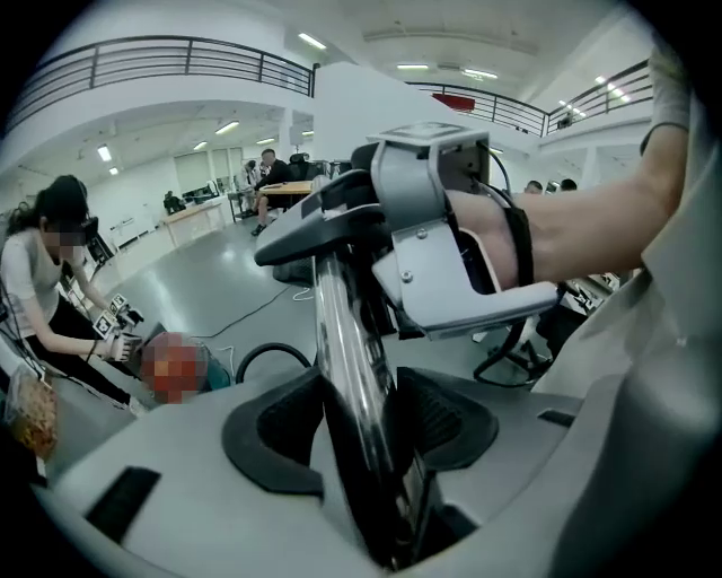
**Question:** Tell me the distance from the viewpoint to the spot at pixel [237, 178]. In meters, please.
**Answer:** 3.131 m.

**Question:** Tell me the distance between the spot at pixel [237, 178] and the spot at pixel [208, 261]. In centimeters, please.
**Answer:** 276.8 cm.

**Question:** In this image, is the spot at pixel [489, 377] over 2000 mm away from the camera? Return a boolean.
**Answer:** False

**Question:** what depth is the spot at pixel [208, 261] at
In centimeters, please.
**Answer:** 175.9 cm.

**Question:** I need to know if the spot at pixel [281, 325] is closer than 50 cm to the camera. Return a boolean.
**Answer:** False

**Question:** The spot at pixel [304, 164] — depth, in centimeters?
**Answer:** 231.9 cm.

